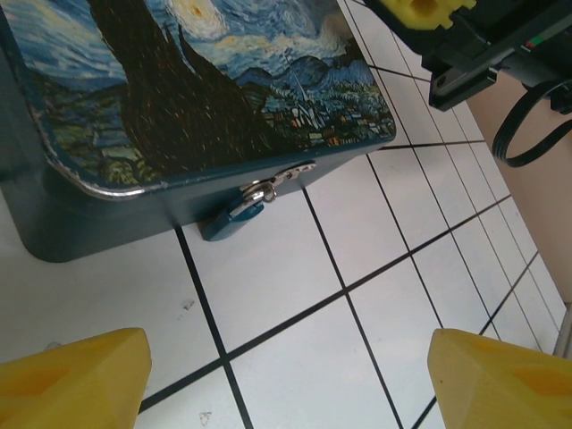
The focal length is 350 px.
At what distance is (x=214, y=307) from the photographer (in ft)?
0.559

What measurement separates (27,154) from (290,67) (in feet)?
0.336

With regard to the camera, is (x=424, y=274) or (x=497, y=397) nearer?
(x=497, y=397)

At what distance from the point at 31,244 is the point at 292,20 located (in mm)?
144

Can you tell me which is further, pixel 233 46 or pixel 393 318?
pixel 393 318

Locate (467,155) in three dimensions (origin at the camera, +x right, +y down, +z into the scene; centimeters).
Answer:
(26.5, -8.7, 50.6)

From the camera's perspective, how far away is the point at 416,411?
0.238 meters

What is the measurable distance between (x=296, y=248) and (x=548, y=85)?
0.150m

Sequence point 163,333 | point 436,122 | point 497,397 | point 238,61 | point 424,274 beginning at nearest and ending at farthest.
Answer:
point 497,397
point 238,61
point 163,333
point 424,274
point 436,122

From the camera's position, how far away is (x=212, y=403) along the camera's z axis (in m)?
0.154

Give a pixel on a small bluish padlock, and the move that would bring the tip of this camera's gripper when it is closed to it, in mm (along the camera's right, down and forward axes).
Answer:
(234,217), offset (-24, -34, 71)

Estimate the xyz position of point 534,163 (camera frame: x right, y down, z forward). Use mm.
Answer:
(424, -90, 592)

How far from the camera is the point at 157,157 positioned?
9.3 cm

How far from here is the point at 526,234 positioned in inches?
22.15

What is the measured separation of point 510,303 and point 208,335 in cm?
39.7

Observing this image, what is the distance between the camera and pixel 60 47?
0.086m

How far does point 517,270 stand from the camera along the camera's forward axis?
47.0cm

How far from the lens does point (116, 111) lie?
90 mm
